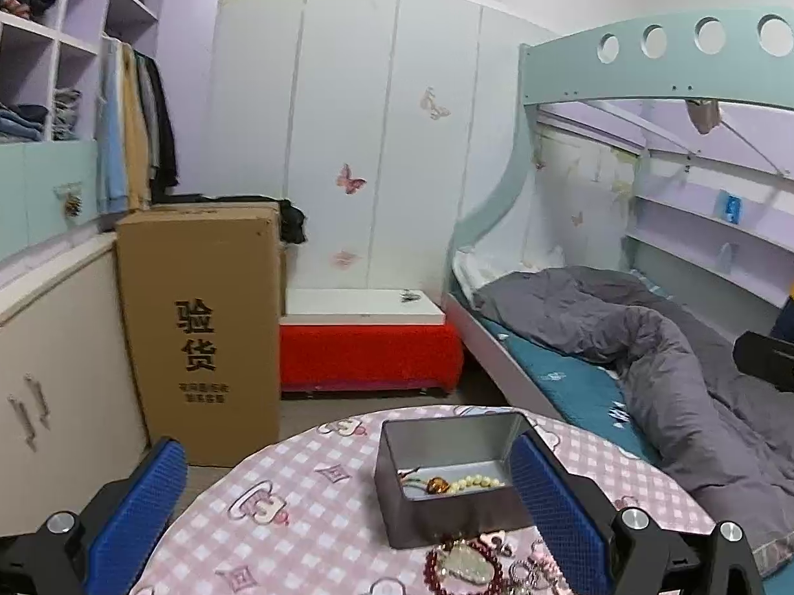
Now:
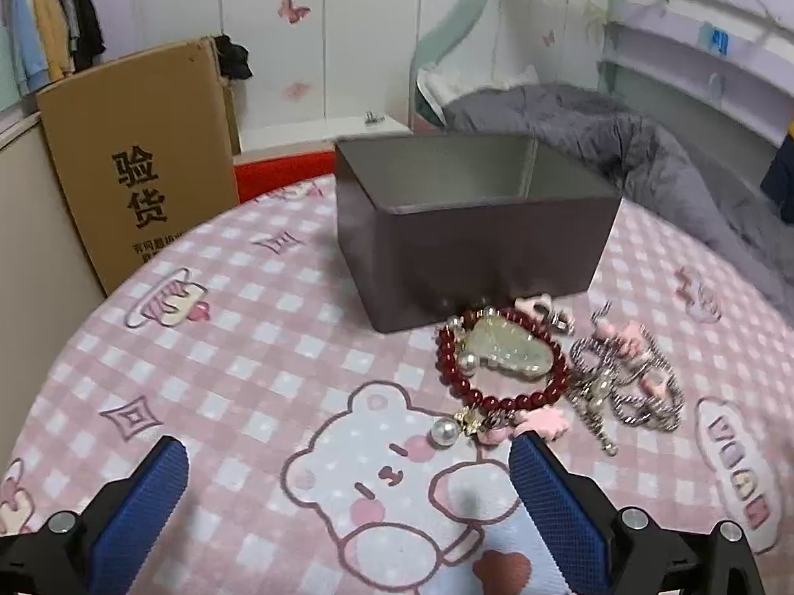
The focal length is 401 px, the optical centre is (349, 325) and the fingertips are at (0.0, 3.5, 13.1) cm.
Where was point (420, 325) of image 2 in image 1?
[418, 546]
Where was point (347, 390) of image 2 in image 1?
[370, 582]
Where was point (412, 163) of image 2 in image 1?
[431, 437]
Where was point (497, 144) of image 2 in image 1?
[491, 423]
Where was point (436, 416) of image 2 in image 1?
out of view
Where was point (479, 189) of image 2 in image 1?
[475, 451]
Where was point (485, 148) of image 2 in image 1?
[482, 427]
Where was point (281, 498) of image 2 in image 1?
out of view
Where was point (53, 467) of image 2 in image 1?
out of view
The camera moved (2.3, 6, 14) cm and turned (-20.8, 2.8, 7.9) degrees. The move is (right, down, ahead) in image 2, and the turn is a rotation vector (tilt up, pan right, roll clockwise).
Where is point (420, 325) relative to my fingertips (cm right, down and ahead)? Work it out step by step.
In image 1: (418, 546)
Lens distortion: too large to triangulate
Depth by eye: about 19.9 cm
Right of the camera = (x - centre x) * depth / focal length = (420 - 349) * 19.9 / 401 = 3.5 cm
Down from the camera = (y - centre y) * depth / focal length = (325 - 325) * 19.9 / 401 = 0.0 cm
From the fingertips = (right, down, depth) - fingertips = (3.5, 0.0, 19.9) - (0.0, 3.5, 13.1) = (3.5, -3.5, 6.8) cm
Between the fingers? no
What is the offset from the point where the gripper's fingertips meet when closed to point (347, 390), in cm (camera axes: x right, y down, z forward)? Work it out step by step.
In image 1: (370, 582)
Lens distortion: too large to triangulate
Depth by eye: about 17.3 cm
Right of the camera = (x - centre x) * depth / focal length = (347 - 349) * 17.3 / 401 = -0.1 cm
Down from the camera = (y - centre y) * depth / focal length = (390 - 325) * 17.3 / 401 = 2.8 cm
From the fingertips = (right, down, depth) - fingertips = (-0.1, 2.8, 17.3) - (0.0, 3.5, 13.1) = (-0.1, -0.7, 4.2) cm
Between the fingers? no
